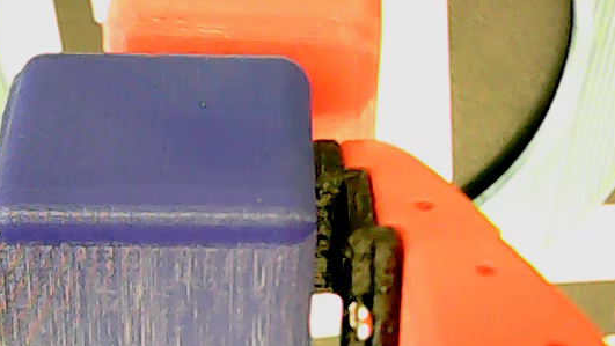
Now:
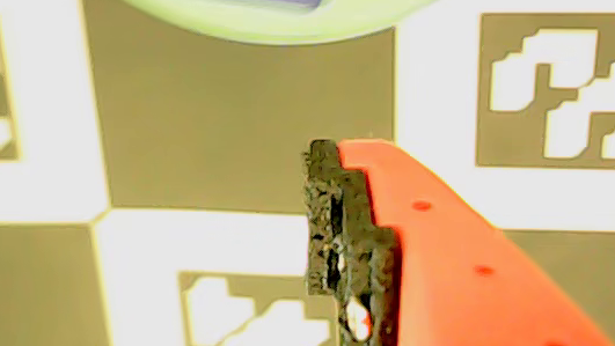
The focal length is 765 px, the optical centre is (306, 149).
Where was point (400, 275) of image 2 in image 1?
on the gripper
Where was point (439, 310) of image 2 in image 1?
on the gripper
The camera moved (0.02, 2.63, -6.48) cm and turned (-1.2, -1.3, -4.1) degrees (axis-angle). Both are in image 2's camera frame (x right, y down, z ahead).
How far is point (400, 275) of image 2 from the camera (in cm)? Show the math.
In image 1: it moves with the camera, so can't triangulate
Depth by eye ≈ 10.3 cm
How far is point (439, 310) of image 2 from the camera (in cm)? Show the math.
In image 1: it moves with the camera, so can't triangulate
Depth by eye ≈ 8.8 cm
